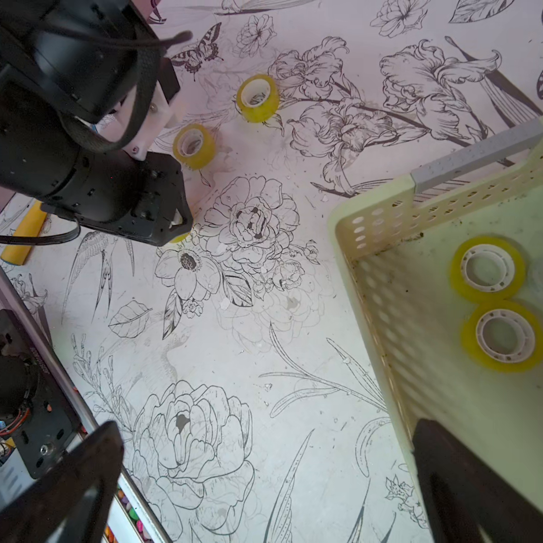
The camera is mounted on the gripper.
Input: What would you say the width of the yellow roll at (x=257, y=93) is? Measure in mm. Roughly is fine. Just the number.
Output: 48
